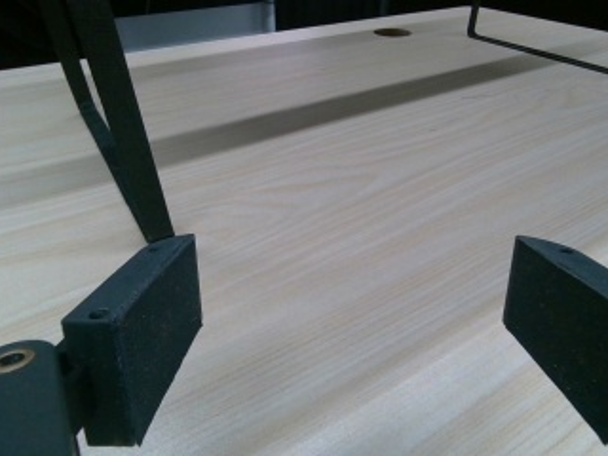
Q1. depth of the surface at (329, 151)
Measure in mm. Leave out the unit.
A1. 306

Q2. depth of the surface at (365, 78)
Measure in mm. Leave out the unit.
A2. 435

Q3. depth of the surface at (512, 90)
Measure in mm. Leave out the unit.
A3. 410

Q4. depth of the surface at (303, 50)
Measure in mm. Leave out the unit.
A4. 524

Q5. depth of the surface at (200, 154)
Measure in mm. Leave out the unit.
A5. 303

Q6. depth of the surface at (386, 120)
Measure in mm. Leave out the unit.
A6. 348

